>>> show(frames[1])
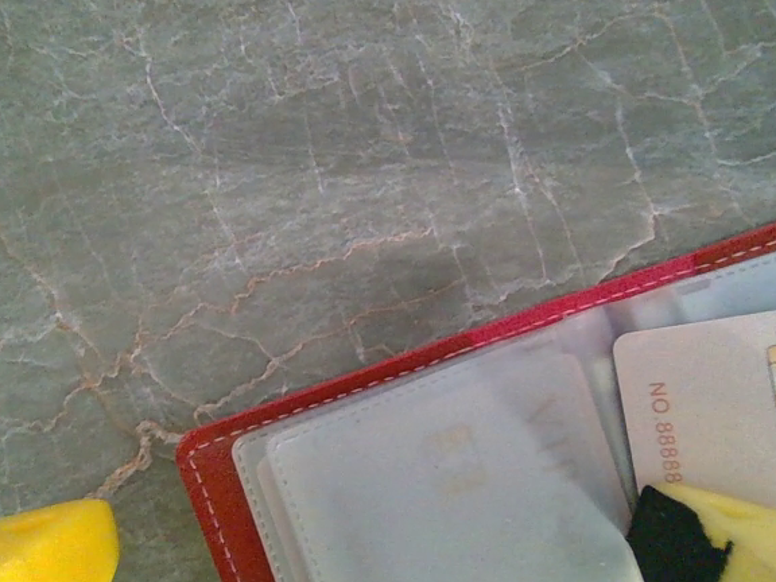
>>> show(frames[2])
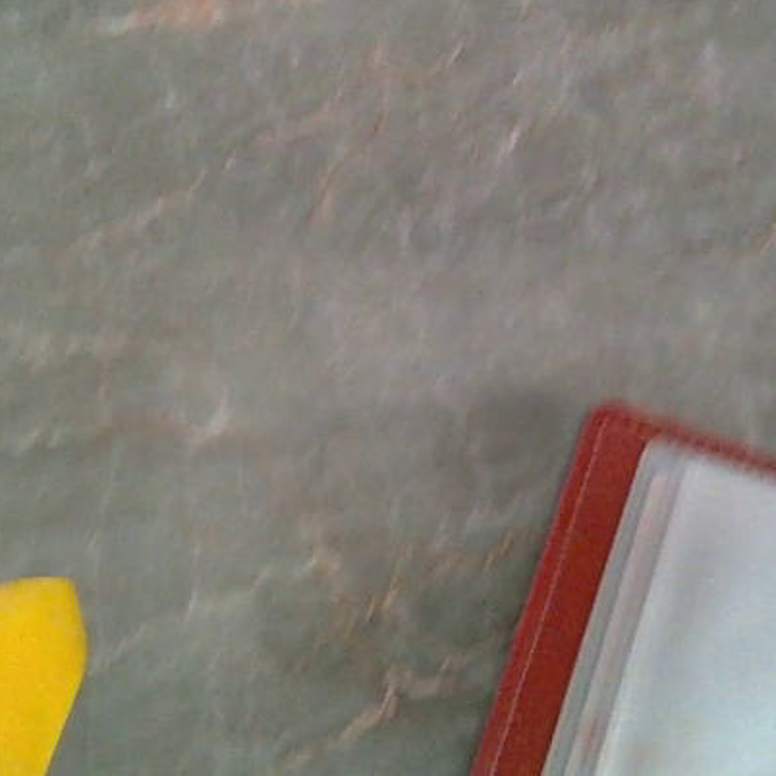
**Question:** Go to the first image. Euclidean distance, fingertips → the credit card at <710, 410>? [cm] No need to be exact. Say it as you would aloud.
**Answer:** Six centimetres.

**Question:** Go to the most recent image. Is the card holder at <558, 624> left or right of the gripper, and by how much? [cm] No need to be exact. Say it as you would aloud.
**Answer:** Right: two centimetres.

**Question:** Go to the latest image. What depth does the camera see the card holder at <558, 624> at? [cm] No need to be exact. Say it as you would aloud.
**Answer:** Sixteen centimetres.

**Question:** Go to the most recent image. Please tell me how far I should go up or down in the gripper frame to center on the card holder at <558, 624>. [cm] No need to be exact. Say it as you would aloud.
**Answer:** Down: five centimetres.

